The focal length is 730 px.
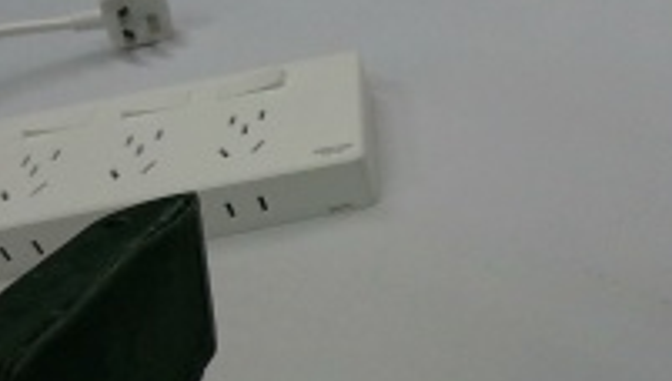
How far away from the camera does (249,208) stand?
0.952 ft

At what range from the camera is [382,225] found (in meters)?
0.280

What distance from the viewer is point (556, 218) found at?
25.7 centimetres

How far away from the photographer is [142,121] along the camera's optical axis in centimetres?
33.3

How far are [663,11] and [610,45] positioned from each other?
0.044 m

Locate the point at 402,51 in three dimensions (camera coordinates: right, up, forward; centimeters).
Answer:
(3.6, 7.3, 38.2)

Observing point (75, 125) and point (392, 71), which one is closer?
point (75, 125)

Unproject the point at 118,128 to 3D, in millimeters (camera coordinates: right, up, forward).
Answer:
(-90, 27, 334)

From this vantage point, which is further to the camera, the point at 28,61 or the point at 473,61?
the point at 28,61

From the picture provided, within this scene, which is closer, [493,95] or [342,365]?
[342,365]

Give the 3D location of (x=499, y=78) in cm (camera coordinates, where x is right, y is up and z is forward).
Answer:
(7.9, 5.4, 33.9)

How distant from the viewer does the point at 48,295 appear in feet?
0.245

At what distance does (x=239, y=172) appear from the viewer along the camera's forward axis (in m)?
0.287

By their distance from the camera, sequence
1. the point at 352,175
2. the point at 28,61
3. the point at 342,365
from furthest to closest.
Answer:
1. the point at 28,61
2. the point at 352,175
3. the point at 342,365

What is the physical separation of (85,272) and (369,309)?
177 millimetres

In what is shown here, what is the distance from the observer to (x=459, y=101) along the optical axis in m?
0.332

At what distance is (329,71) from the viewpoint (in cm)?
33.1

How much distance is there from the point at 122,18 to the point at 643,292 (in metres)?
0.334

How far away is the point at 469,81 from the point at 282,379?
0.175 metres

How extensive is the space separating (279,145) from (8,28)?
0.224 meters

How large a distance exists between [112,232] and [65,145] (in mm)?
262

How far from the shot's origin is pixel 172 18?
482 millimetres

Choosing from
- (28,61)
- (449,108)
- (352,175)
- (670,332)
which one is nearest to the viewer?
(670,332)
